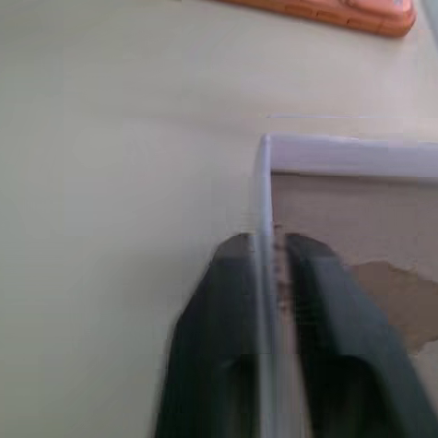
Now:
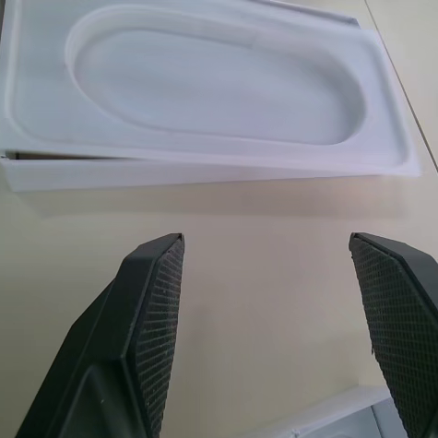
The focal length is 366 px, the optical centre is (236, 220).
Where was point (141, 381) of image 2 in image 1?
on the gripper
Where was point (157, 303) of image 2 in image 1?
on the gripper
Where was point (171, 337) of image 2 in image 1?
on the gripper
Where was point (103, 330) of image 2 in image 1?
on the gripper
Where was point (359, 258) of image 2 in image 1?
on the gripper
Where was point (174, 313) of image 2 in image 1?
on the gripper
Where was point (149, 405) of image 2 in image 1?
on the gripper
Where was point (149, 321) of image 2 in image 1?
on the gripper
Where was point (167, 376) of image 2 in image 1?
on the gripper
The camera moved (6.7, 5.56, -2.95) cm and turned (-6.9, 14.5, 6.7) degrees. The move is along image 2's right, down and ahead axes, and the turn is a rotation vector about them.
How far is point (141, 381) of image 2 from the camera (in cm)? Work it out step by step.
Same point in image 1: it moves with the camera, so can't triangulate
Estimated depth ≈ 6.2 cm
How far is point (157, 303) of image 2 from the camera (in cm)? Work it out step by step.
Same point in image 1: it moves with the camera, so can't triangulate
Estimated depth ≈ 7.1 cm
